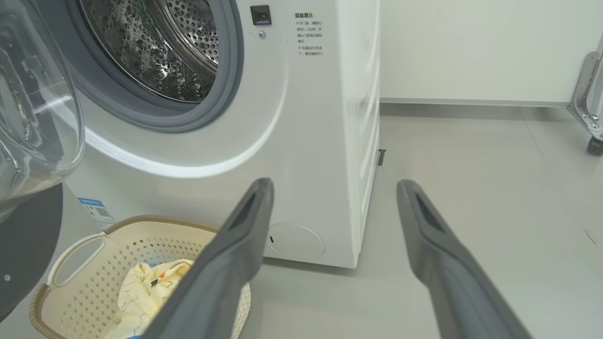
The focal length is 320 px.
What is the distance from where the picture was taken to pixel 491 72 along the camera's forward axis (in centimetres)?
91.3

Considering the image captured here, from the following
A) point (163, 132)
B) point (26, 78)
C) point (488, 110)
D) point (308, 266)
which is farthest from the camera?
point (488, 110)

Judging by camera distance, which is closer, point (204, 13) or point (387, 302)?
point (387, 302)

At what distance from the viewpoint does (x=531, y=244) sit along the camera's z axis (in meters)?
0.61

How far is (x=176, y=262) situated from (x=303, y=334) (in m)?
0.26

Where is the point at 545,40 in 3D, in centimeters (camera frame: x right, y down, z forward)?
(66.7, -35.4, 82.8)

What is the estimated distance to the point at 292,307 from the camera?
0.57 m

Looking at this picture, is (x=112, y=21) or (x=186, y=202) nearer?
(x=186, y=202)

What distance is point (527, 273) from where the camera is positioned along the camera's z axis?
1.832 feet

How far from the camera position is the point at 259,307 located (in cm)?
58.2

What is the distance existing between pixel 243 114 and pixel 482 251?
0.53 m

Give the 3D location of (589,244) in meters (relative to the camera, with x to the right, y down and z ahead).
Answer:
(0.583, 0.151, 0.589)

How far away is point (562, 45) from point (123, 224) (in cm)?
114.5

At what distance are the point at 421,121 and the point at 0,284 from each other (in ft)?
3.52

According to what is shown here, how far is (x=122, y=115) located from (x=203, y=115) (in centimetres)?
14.8

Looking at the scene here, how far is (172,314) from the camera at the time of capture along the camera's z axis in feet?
0.21

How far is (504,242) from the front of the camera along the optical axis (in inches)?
24.61

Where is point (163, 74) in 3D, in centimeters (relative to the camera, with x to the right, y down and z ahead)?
(-29.7, -20.4, 71.3)

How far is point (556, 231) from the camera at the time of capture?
62.5 centimetres

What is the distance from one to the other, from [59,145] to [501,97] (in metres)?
1.07

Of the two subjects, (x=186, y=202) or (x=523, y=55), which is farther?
(x=523, y=55)

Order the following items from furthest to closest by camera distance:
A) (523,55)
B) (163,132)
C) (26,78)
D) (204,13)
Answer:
(523,55)
(204,13)
(163,132)
(26,78)

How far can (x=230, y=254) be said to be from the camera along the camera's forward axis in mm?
80
